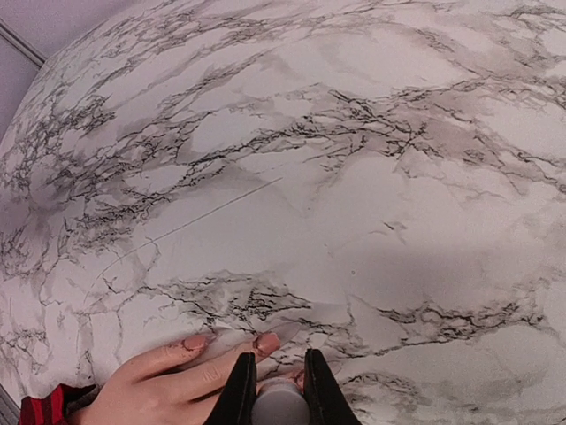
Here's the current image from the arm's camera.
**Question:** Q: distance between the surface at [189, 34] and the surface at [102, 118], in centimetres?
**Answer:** ~15.3 cm.

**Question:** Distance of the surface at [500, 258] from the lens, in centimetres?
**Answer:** ~14.0 cm.

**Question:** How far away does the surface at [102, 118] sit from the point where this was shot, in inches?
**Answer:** ~13.1 in.

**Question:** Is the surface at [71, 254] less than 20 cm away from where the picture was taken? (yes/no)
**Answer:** No.

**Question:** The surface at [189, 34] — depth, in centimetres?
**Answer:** ~33.1 cm.

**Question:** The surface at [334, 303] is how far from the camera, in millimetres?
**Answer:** ~167 mm.

